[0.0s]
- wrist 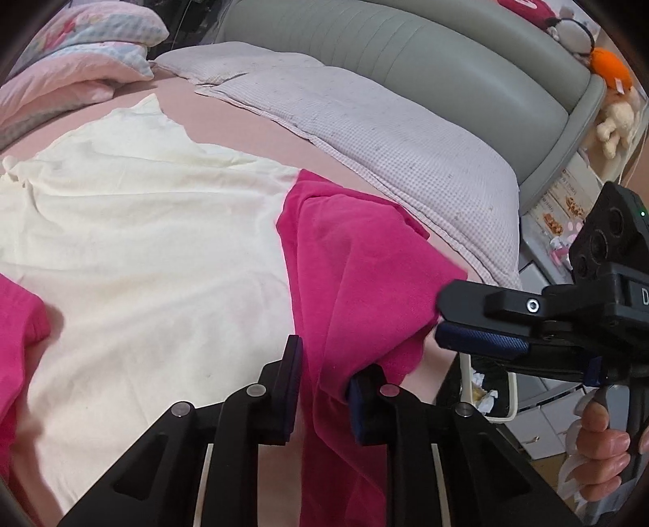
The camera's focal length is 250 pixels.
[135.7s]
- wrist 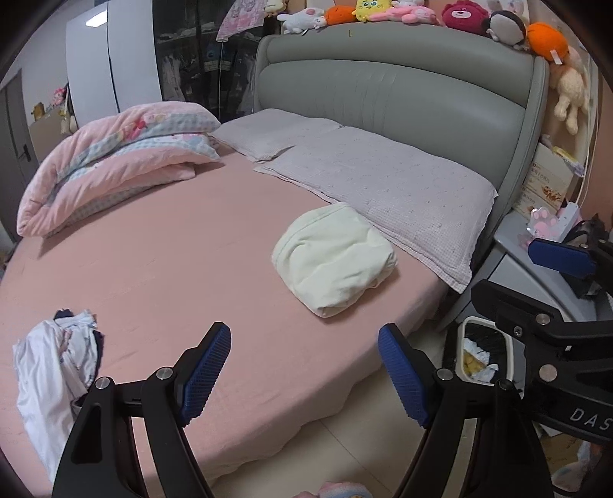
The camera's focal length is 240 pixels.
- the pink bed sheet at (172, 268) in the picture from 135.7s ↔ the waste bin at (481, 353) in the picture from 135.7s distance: 825 millimetres.
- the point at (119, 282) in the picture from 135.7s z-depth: 408 millimetres.
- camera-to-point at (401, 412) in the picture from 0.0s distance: 64 millimetres.
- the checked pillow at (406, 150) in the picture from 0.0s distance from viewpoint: 313 millimetres.
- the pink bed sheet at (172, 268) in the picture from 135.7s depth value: 440 millimetres.
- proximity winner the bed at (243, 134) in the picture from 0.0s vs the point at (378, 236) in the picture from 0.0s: The point at (378, 236) in the picture from 0.0s.
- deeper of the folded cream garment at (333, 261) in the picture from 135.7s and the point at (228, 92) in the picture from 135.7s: The point at (228, 92) in the picture from 135.7s.
